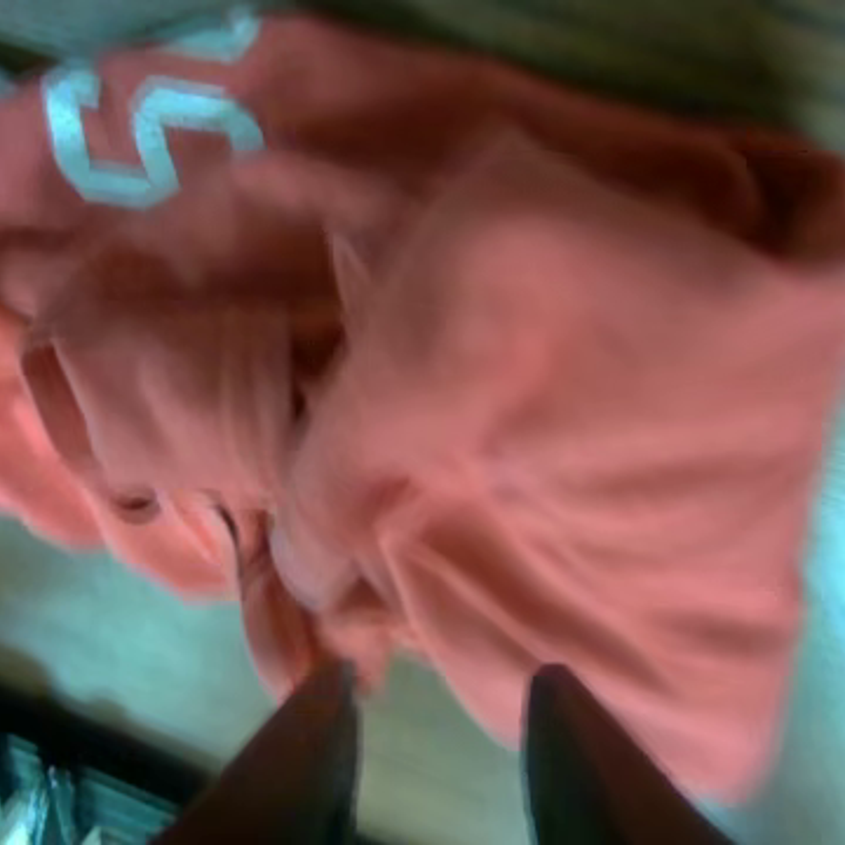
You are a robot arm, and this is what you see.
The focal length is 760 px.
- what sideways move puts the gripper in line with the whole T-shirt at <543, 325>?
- Right by 1.7 cm.
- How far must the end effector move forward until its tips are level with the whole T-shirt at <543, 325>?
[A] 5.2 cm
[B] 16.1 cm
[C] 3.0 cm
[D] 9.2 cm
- [A]
